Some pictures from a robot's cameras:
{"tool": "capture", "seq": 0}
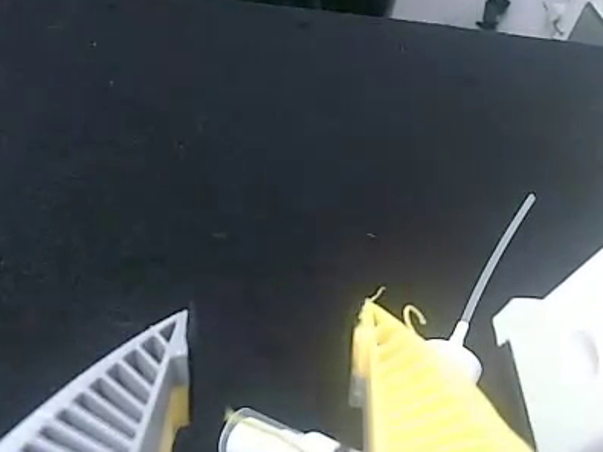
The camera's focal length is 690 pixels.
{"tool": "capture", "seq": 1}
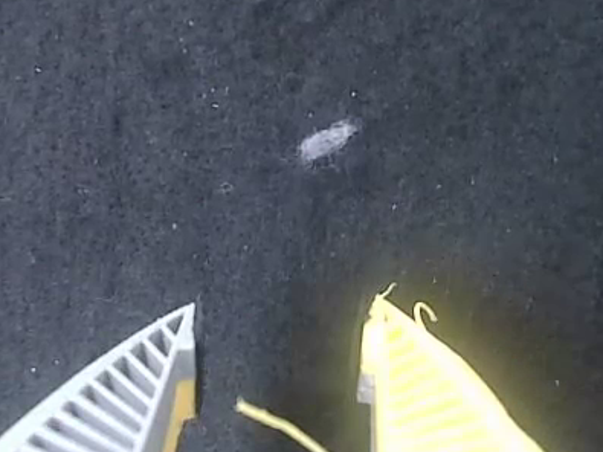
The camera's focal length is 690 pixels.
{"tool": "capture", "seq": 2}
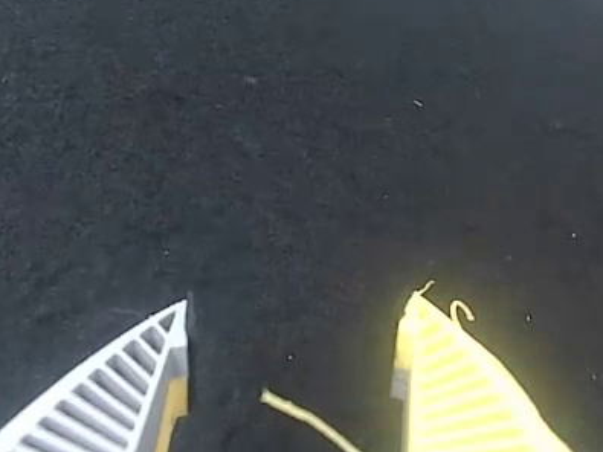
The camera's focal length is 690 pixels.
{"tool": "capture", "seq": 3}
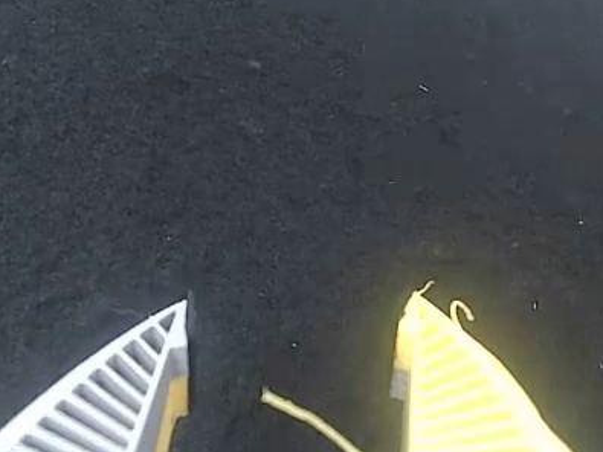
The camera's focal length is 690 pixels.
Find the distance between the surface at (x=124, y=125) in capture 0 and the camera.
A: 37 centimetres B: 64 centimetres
A
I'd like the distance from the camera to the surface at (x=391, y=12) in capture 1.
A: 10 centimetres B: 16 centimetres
B
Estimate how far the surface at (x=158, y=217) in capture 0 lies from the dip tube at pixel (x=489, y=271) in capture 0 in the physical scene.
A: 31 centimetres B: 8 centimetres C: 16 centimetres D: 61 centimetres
C
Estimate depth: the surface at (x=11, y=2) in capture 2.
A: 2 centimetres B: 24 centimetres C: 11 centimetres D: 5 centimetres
B
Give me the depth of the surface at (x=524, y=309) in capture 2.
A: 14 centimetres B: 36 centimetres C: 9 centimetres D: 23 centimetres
D
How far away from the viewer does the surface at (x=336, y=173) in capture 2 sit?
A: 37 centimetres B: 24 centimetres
B
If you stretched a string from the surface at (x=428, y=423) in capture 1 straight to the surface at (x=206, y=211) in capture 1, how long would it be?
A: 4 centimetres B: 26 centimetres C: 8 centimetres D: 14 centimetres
C
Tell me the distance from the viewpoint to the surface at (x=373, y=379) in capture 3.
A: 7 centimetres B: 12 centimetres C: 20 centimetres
C
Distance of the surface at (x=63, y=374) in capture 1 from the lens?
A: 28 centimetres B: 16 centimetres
B
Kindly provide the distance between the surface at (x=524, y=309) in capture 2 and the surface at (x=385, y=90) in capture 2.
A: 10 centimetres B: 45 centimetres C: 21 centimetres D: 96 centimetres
A
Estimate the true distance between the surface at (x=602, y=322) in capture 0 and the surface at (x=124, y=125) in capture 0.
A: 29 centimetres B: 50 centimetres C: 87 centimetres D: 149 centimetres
A
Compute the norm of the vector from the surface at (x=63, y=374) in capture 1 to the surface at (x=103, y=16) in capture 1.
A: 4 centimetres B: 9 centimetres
B
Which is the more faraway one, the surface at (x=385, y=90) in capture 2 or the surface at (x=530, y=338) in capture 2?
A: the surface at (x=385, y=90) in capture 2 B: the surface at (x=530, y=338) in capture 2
A
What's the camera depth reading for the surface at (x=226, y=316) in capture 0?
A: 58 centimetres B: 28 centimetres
B
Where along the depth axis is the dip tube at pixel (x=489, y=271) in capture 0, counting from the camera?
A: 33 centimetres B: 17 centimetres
A
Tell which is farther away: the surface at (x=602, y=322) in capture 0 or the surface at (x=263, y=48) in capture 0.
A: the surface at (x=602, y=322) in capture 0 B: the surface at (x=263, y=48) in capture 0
B
